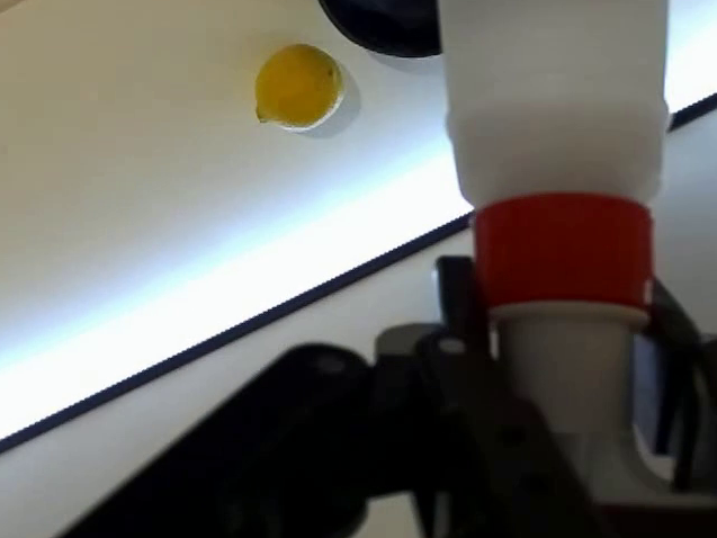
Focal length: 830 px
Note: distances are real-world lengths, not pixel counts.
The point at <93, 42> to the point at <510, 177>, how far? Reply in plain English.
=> In the real scene, the point at <93, 42> and the point at <510, 177> are separated by 579 mm, point to point.
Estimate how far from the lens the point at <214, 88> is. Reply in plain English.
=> Relative to the camera, the point at <214, 88> sits at a depth of 707 mm.
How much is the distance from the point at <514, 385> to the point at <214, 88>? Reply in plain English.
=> Straight-line distance, the point at <514, 385> to the point at <214, 88>: 607 mm.
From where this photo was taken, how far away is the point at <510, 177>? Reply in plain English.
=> From the viewpoint of this photo, the point at <510, 177> is 151 mm away.
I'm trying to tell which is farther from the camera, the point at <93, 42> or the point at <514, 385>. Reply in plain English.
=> Between the point at <514, 385> and the point at <93, 42>, the one that lies farther from the camera is the point at <93, 42>.
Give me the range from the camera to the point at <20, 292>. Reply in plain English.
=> The camera sees the point at <20, 292> at a depth of 815 mm.
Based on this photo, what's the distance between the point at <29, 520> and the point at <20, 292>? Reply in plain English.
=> The estimated distance from the point at <20, 292> to the point at <29, 520> is 217 mm.
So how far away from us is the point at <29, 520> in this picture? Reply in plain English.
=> Looking through the camera, the point at <29, 520> is about 819 mm away.
